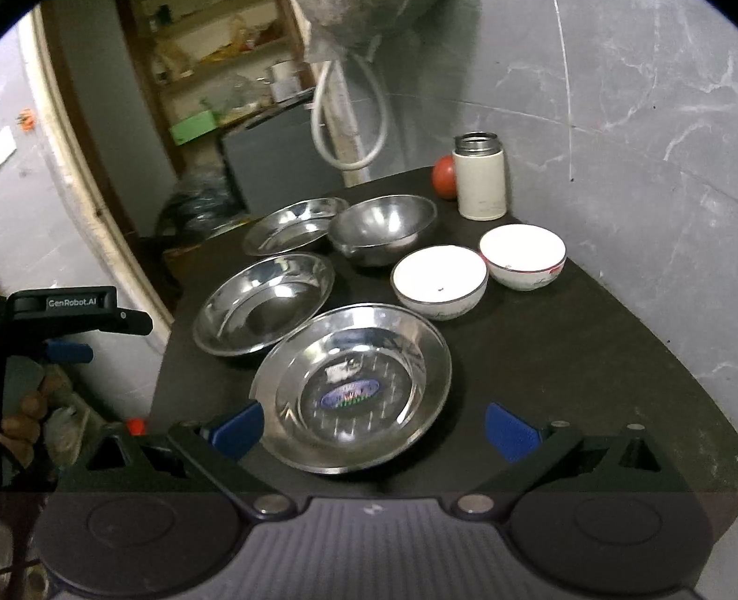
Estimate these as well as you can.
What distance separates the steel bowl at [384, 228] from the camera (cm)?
~41.9 cm
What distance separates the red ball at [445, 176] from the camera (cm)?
~46.1 cm
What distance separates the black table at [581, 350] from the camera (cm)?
~24.2 cm
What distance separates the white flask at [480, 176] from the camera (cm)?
~39.1 cm
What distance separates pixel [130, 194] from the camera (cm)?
~163.5 cm
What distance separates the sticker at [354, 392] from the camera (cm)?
~27.1 cm
